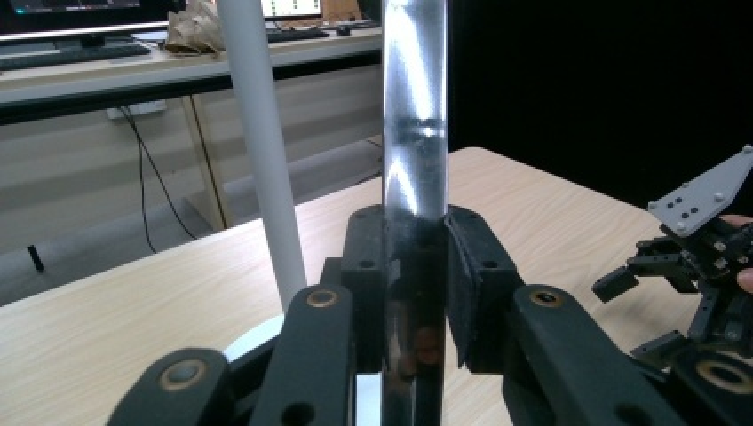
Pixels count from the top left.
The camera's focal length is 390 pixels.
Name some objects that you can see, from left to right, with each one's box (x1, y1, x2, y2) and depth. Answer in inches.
- black keyboard: [0, 44, 151, 71]; 51.5 in
- brown paper bag: [165, 0, 226, 55]; 54.8 in
- white pole: [217, 0, 307, 312]; 6.6 in
- black keyboard: [266, 28, 329, 43]; 68.9 in

